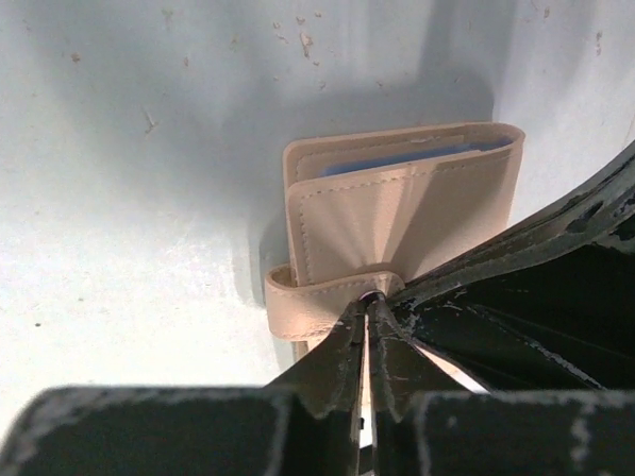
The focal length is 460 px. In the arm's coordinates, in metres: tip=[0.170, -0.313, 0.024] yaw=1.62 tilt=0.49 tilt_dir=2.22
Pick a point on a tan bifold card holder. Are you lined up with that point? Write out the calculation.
Tan bifold card holder: pixel (399, 193)
Spot straight below the gripper: (345, 283)
Error right in the picture: about 0.012 m
Error up in the picture: about 0.040 m
Picture right, in the arm's axes = (cos(yaw), sin(yaw)) = (cos(1.62), sin(1.62)) = (-0.049, 0.999)
Picture up, in the arm's axes = (-sin(yaw), cos(yaw)) = (-0.999, -0.049)
Move = error right * picture right + error up * picture up = 0.012 * (-0.049, 0.999) + 0.040 * (-0.999, -0.049) = (-0.041, 0.010) m
Target = tip + move = (0.170, -0.313) + (-0.041, 0.010) = (0.129, -0.303) m
Length of the move = sqrt((-0.041)^2 + 0.010^2) = 0.042 m
Lined up (within 0.02 m)? 0.042 >= 0.02, so no
